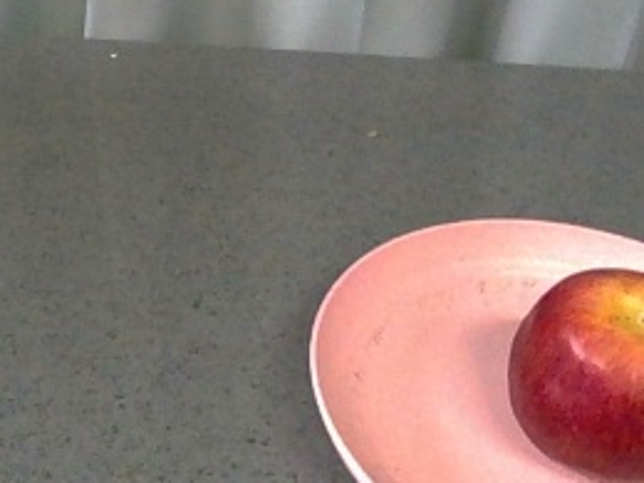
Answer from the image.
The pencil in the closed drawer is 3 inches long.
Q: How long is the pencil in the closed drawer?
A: 3 inches
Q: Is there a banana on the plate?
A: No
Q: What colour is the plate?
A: Pink
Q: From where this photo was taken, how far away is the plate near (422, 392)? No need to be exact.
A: around 441 millimeters
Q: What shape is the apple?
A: The apple is round.
